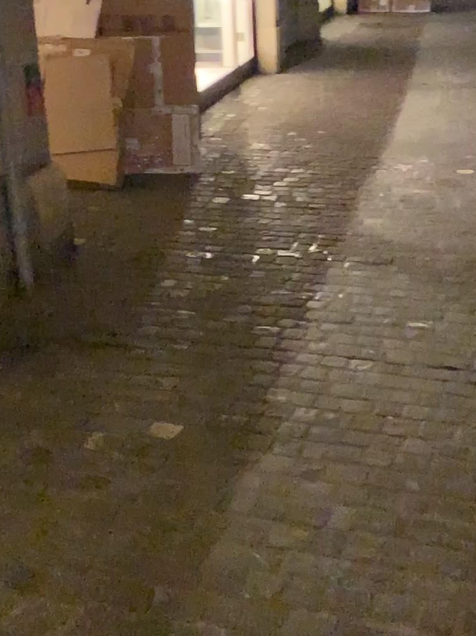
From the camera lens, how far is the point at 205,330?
3583mm

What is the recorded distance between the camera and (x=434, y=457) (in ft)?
8.91

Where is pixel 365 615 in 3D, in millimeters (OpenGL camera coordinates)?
(272, -635, -2118)

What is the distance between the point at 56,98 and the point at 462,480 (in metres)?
2.70

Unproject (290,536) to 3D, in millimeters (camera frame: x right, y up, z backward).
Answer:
(127, -527, -2401)

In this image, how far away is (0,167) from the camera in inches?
150

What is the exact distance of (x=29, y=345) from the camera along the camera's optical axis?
3503 millimetres

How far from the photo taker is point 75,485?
265cm

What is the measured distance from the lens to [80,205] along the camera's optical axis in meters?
4.84

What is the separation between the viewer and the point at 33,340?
354 cm

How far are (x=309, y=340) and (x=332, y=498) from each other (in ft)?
3.30

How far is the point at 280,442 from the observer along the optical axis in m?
2.82

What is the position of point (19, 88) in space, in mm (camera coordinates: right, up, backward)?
(-876, 925, -4008)

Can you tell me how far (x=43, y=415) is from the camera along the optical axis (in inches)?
119
